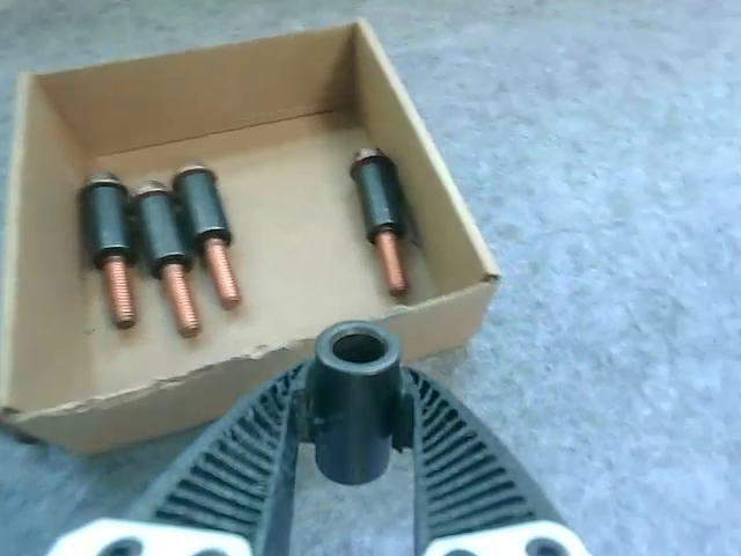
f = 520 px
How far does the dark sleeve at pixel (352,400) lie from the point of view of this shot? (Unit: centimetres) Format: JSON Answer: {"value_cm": 11.2}
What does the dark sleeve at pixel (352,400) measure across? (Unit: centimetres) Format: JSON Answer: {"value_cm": 2.0}
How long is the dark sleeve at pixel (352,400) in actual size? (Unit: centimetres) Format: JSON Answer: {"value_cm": 4.0}
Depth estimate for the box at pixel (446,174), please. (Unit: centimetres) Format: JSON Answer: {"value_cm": 19.4}
